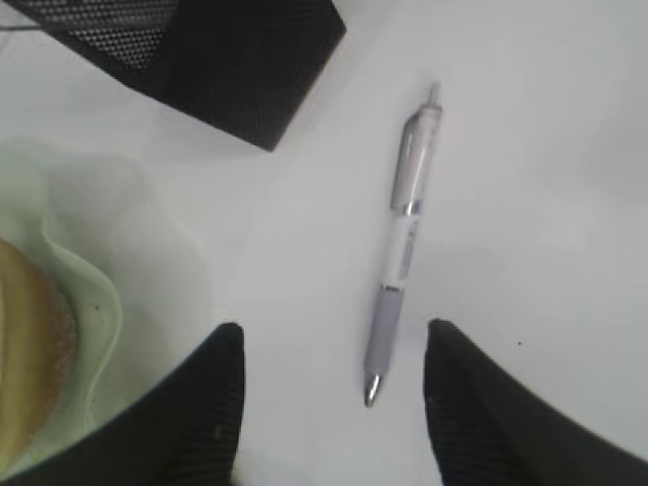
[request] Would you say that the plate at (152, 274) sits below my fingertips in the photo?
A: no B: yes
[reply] A
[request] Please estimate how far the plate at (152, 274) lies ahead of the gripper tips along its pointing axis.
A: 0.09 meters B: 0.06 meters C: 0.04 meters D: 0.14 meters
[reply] D
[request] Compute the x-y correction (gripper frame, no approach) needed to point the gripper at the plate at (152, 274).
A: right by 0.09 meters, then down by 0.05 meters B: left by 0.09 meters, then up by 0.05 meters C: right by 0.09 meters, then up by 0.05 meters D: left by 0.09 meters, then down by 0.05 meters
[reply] D
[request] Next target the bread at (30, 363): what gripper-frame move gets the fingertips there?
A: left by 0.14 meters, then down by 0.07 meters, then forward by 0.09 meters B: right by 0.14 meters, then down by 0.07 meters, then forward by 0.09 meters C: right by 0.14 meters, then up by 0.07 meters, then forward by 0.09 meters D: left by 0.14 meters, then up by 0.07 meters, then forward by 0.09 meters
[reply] A
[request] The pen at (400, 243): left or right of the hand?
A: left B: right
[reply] B
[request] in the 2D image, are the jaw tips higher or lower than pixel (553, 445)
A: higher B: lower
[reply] A
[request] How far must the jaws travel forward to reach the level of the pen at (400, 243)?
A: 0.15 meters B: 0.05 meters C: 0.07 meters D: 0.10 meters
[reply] D
